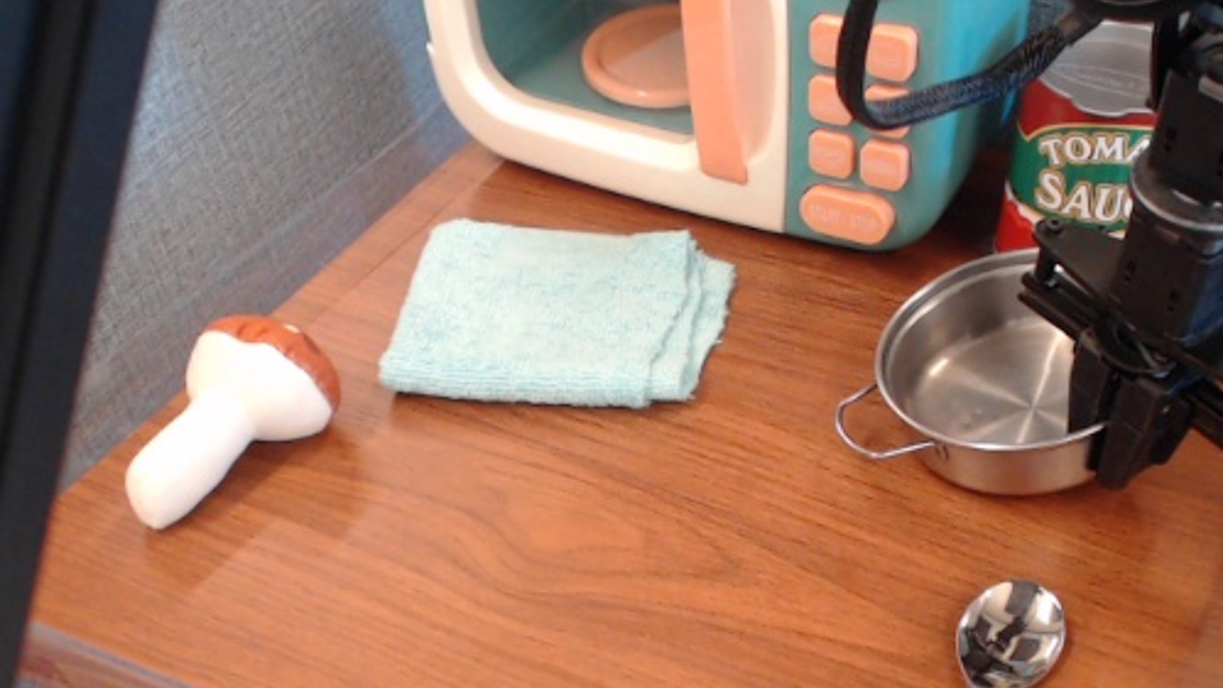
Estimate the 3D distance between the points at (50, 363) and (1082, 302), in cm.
37.1
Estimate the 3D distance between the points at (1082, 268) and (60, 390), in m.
0.355
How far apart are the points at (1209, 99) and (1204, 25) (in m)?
0.031
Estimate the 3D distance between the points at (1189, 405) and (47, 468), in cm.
36.2
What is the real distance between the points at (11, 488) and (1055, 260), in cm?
37.6
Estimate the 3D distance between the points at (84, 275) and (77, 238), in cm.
0.4
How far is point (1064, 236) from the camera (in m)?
0.459
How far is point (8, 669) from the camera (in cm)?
15.6
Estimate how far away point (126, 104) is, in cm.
13.8
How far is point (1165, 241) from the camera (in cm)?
41.3
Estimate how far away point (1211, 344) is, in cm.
43.0
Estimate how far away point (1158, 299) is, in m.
0.427
